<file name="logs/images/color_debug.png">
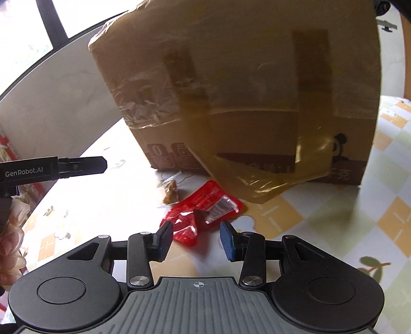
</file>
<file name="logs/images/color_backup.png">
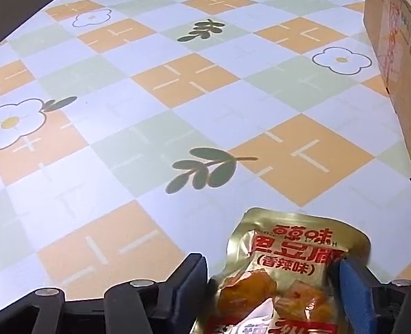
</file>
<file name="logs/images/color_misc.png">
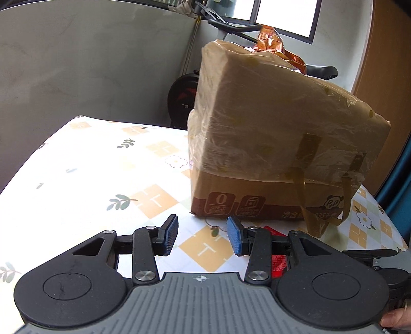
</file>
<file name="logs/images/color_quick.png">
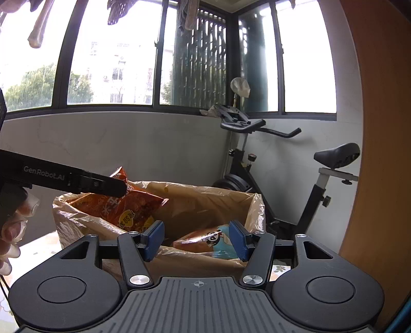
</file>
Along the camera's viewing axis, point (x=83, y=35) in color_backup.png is 36.5 centimetres out.
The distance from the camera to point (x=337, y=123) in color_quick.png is 86.8 centimetres.
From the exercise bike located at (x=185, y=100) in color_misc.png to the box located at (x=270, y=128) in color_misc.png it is 117.6 centimetres.
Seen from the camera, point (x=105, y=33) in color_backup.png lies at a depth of 36.2 centimetres.
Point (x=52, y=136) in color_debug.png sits 92.8 centimetres from the camera.
